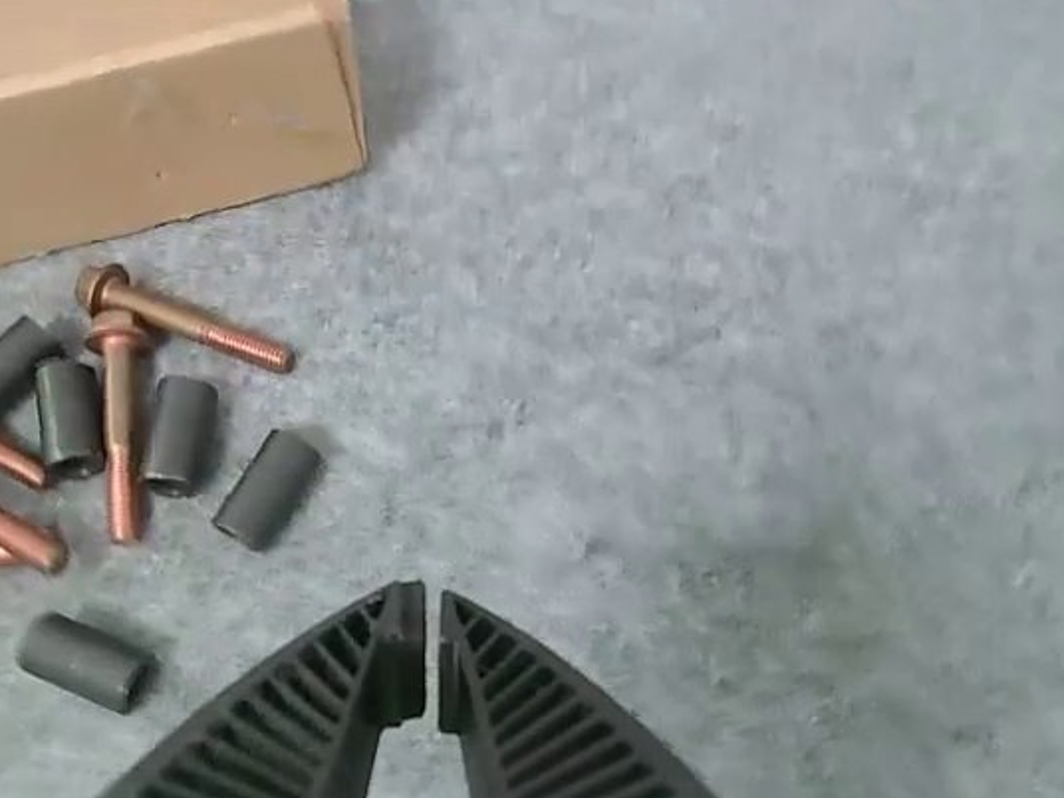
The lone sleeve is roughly 1.8 cm across.
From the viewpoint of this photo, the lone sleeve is 24.4 cm away.
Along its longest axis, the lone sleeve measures 3.5 cm.
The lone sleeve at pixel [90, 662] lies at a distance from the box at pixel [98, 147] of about 15.6 cm.
